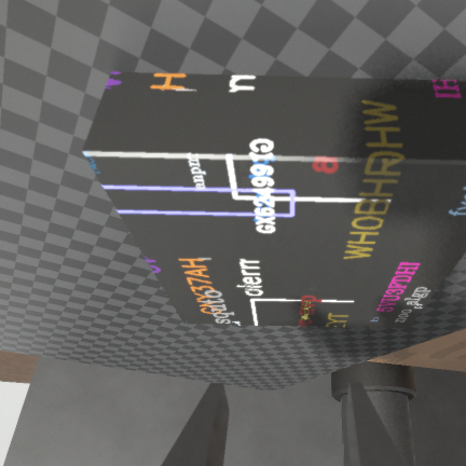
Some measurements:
left/right shift for the surface at (378, 261) (cm; positive means right) = 3
axial distance tip to the box located at (304, 189) (cm) = 4
forward reach from the fingertips to the surface at (378, 261) (cm) = 6
